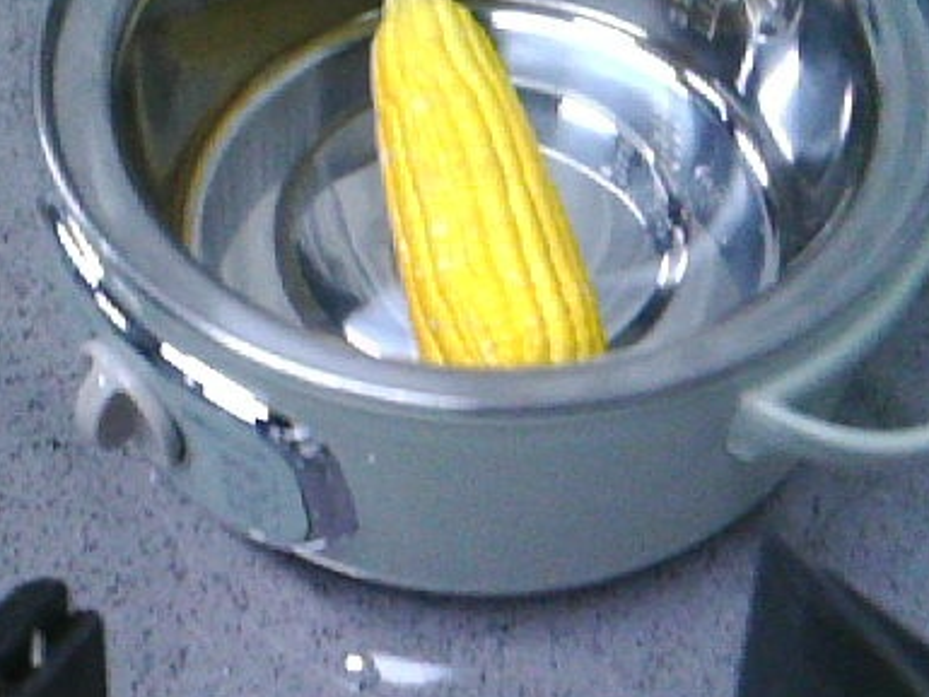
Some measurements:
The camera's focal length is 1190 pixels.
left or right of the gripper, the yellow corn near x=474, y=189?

Right

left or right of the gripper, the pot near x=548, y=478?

Right

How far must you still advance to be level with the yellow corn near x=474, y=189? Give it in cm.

22.5 cm

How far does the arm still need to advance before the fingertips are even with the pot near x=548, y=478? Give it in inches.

5.7 in

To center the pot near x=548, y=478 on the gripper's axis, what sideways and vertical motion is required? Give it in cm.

Right by 3.1 cm, then down by 5.5 cm

